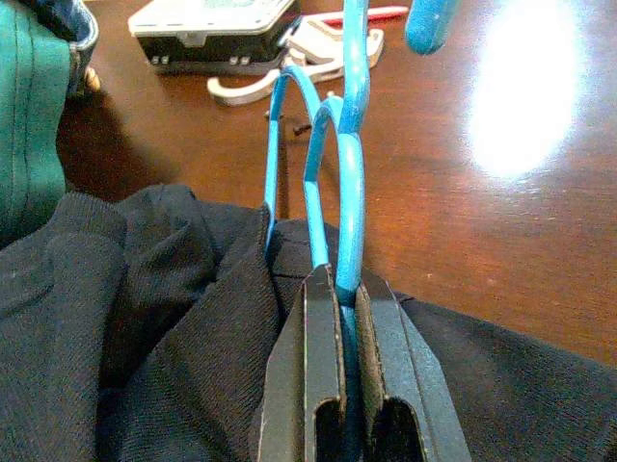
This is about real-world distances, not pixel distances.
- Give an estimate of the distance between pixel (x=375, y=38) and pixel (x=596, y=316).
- 0.292 m.
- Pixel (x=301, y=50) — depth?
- 0.349 m.
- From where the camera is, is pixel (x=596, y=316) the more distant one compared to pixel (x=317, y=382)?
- Yes.
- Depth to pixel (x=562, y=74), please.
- 0.280 m.
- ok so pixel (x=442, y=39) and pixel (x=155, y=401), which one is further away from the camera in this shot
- Pixel (x=155, y=401).
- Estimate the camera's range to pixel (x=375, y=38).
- 0.359 m.
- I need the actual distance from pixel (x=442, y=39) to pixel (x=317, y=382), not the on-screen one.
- 0.082 m.
